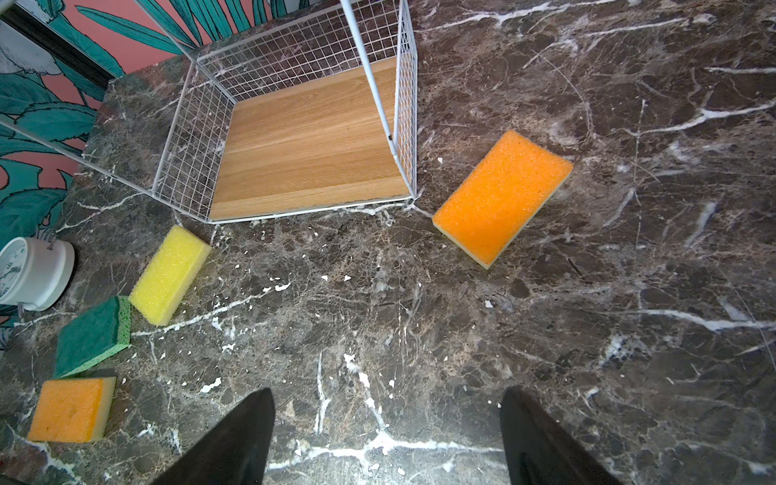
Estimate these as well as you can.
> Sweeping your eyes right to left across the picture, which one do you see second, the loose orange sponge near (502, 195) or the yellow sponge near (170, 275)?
the yellow sponge
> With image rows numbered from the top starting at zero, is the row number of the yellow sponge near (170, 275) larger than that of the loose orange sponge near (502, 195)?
yes
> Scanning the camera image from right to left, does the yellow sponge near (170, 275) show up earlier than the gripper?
no
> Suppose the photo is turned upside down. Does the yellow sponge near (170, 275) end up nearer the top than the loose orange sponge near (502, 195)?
yes
